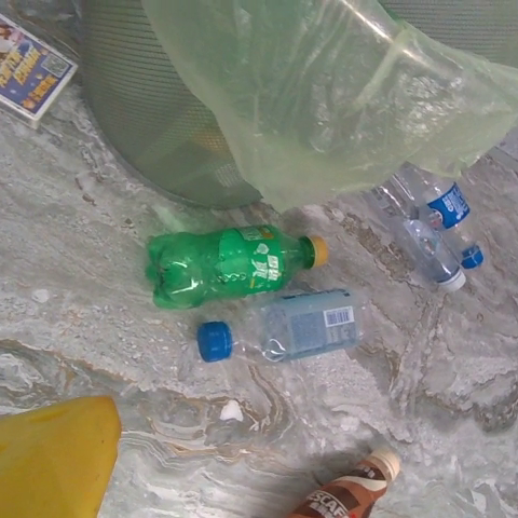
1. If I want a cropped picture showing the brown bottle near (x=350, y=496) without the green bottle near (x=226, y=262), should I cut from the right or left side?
left
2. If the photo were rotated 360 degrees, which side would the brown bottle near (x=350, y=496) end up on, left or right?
right
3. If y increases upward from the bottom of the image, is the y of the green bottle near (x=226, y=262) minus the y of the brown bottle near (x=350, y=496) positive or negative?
positive
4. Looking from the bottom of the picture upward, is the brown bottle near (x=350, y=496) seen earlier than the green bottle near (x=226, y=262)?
yes
